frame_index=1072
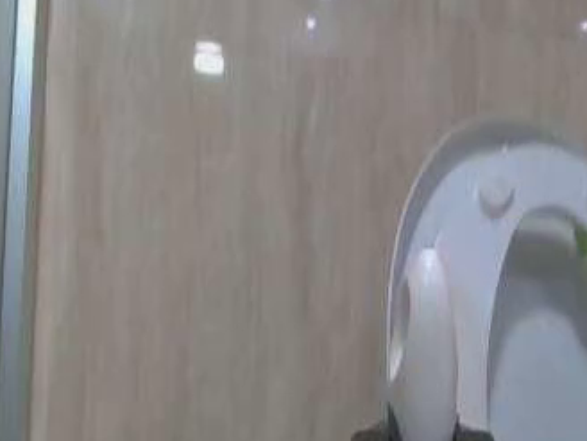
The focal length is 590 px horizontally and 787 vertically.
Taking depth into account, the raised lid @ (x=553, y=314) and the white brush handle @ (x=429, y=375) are 0.558 m apart.
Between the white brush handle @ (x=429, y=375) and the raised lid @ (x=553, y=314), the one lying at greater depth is the raised lid.
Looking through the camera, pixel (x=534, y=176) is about 0.618 m away.
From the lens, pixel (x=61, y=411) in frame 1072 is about 0.854 m away.
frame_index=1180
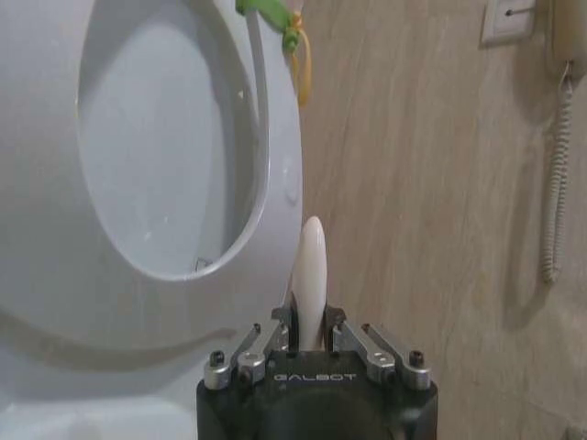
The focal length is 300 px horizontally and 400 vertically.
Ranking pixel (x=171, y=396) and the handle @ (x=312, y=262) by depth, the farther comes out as pixel (x=171, y=396).
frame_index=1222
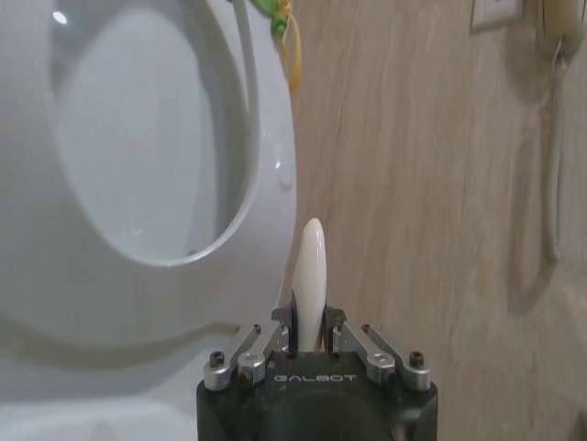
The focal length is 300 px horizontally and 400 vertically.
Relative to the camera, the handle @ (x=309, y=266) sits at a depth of 0.194 m.
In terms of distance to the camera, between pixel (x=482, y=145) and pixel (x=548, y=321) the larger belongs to pixel (x=482, y=145).
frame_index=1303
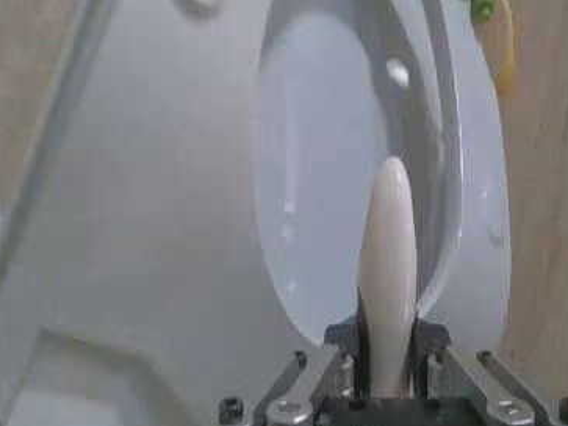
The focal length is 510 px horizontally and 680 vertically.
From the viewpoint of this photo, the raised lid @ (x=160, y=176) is 0.290 m away.
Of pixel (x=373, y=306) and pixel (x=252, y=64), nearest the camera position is pixel (x=373, y=306).
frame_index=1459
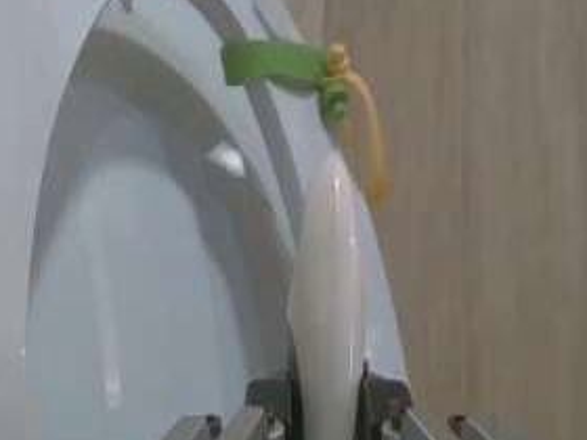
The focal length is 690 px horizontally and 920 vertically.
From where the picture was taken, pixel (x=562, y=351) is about 0.742 m away.
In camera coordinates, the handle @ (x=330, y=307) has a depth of 0.191 m.
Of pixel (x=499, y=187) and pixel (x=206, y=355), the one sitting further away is pixel (x=499, y=187).
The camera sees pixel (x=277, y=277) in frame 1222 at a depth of 0.395 m.
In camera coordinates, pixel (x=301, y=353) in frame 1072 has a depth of 0.894 m.
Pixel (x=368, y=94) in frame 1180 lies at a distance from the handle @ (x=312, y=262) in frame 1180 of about 0.690 m.
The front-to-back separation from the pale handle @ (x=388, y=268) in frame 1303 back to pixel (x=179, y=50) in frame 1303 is 0.101 m.
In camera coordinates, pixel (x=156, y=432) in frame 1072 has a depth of 0.859 m.
